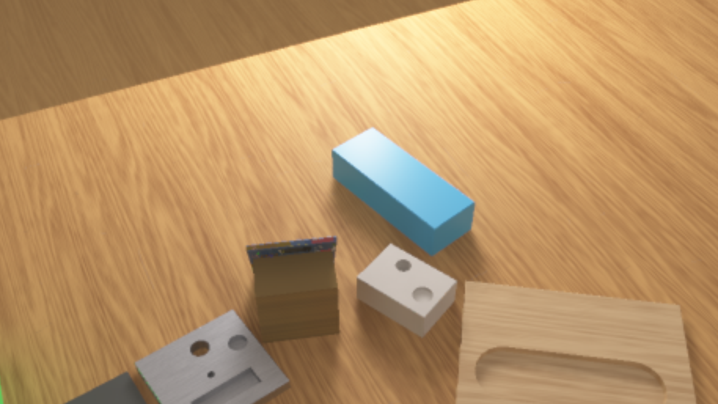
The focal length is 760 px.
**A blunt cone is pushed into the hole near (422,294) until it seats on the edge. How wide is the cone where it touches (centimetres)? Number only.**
1.5

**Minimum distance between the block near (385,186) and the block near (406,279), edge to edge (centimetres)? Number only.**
2.7

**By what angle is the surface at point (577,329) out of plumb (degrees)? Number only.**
90

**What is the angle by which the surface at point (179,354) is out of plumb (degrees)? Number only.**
90

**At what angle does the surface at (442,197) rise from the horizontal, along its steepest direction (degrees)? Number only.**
0

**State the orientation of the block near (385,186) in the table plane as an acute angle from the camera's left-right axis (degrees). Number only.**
49

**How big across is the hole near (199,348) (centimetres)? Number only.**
1.4

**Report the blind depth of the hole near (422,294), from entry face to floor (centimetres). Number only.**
0.3

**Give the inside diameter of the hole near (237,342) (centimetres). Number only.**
1.4

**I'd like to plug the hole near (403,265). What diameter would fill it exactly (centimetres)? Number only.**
1.2

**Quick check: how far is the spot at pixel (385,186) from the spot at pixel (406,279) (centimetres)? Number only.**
9.4

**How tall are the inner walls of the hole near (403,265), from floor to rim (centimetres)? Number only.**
0.8

